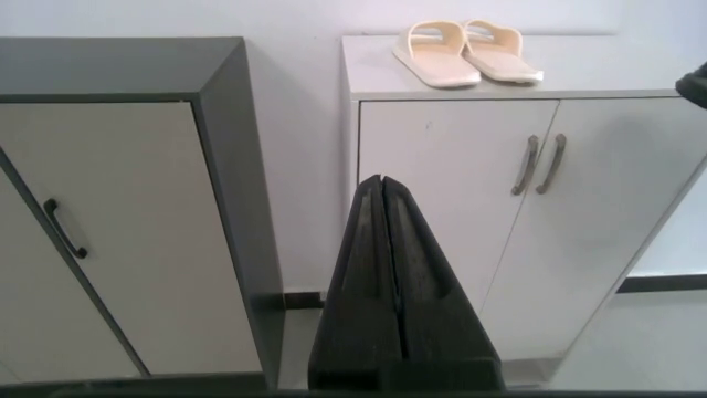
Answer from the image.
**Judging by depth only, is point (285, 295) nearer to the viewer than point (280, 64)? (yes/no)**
No.

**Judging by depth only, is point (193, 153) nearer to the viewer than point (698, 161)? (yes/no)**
Yes.

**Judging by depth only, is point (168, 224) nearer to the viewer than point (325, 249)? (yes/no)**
Yes.

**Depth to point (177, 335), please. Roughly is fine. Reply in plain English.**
The depth of point (177, 335) is 56 centimetres.

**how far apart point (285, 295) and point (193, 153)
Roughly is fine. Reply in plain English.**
Going straight from point (285, 295) to point (193, 153) covers 57 centimetres.

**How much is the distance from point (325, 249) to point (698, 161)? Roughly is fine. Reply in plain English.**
The actual distance between point (325, 249) and point (698, 161) is close to 61 centimetres.

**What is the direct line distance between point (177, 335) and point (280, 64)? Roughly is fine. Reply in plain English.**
The straight-line distance between point (177, 335) and point (280, 64) is 44 centimetres.

